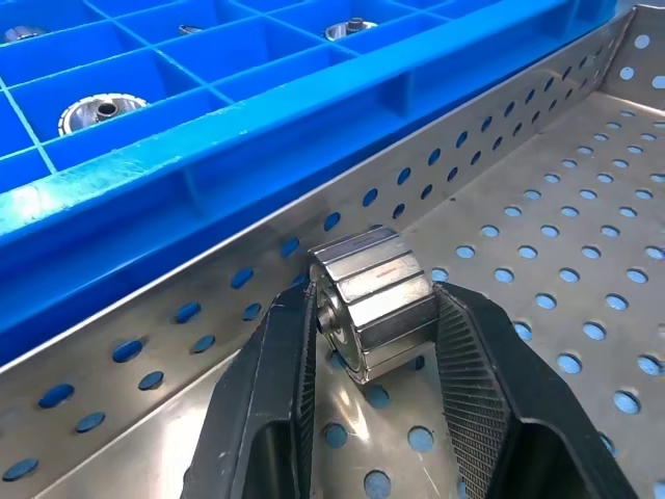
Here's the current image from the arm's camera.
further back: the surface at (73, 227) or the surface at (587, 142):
The surface at (587, 142).
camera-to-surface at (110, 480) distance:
4 in.
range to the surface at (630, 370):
5 in.
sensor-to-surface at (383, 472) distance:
4 in.
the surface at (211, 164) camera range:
4 in.
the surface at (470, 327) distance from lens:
3 in.
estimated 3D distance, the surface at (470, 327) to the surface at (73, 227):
3 in.
